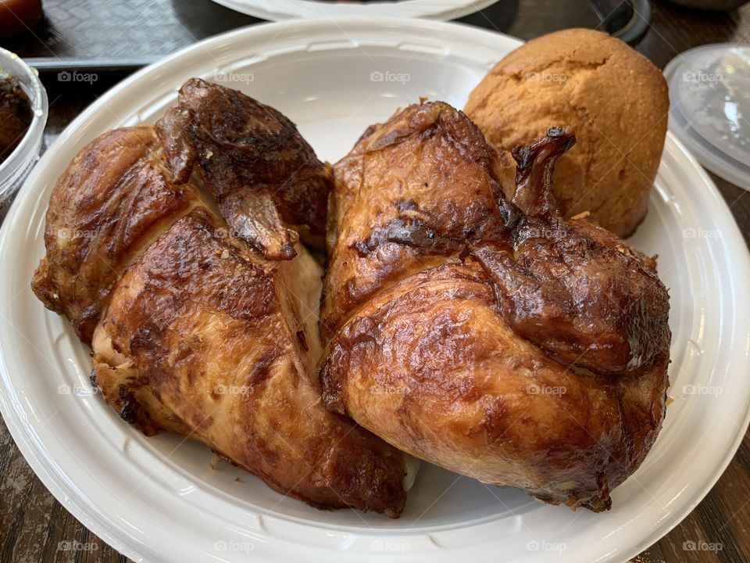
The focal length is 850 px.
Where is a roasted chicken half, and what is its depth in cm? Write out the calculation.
Position in the image: (210, 293)
Edge pixels: (126, 130), (323, 506)
Size in the image = √((323 − 126)² + (506 − 130)²) = 424 px
Actual size ≈ 15.0 cm
Depth = focal length × actual size / size in the image = 850 × 15.0 / 424 = 30.1 cm
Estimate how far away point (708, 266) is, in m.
0.366
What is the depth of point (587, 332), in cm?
25.5
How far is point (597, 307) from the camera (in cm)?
25.6
